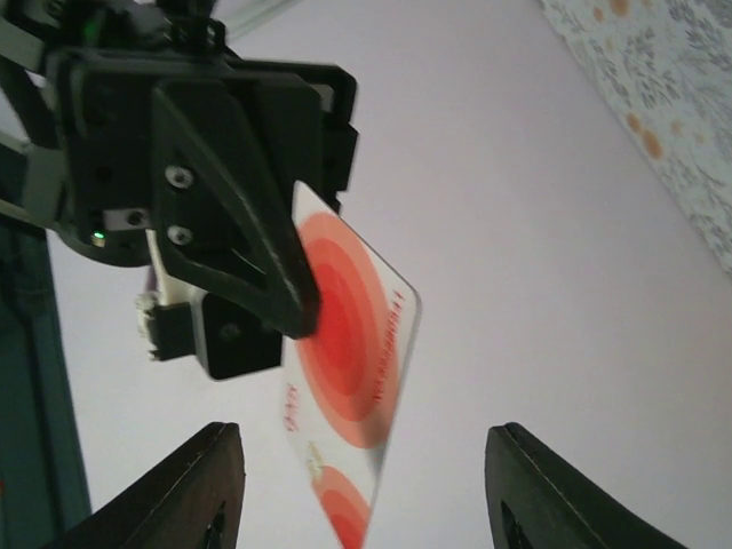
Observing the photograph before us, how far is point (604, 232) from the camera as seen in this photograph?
648 millimetres

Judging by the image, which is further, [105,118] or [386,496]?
[386,496]

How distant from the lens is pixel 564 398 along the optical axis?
611mm

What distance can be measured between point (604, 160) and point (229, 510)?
0.704m

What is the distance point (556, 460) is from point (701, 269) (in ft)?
2.157

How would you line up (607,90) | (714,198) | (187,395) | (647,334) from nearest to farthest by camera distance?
1. (714,198)
2. (647,334)
3. (607,90)
4. (187,395)

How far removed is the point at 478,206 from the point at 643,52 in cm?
26.1

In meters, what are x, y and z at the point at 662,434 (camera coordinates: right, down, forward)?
(0.344, 0.185, 0.576)

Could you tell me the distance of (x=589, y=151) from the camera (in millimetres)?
679

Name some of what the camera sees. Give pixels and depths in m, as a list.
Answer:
- card (351, 378): 0.113 m

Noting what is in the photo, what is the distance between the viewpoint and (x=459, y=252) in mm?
690

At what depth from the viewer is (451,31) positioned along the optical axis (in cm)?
78.3

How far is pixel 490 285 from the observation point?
668mm

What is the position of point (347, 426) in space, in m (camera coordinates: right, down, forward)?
(-0.004, 0.036, 0.117)

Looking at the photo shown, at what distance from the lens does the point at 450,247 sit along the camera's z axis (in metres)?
0.695

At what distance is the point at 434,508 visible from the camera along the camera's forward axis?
2.022 feet

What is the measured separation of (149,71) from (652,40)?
0.562 m

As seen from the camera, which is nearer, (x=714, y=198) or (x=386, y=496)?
(x=714, y=198)
